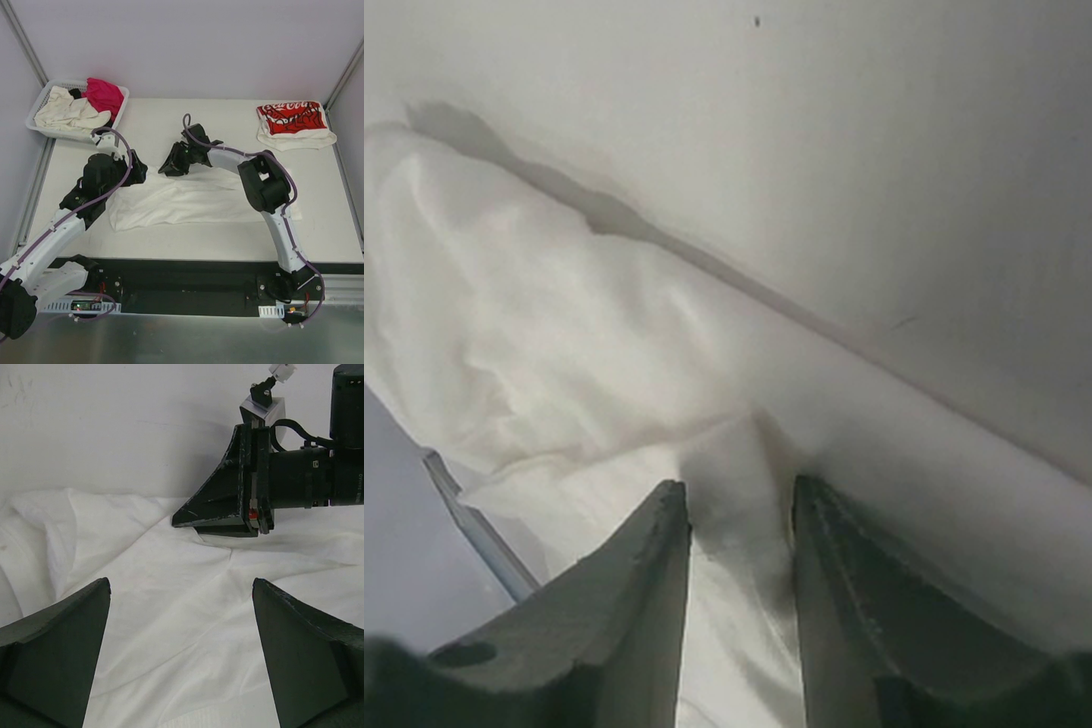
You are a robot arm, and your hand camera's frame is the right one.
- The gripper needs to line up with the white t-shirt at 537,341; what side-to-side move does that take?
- Best guess: 2 in to the left.
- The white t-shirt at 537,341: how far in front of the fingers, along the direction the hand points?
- About 2 in along the axis.
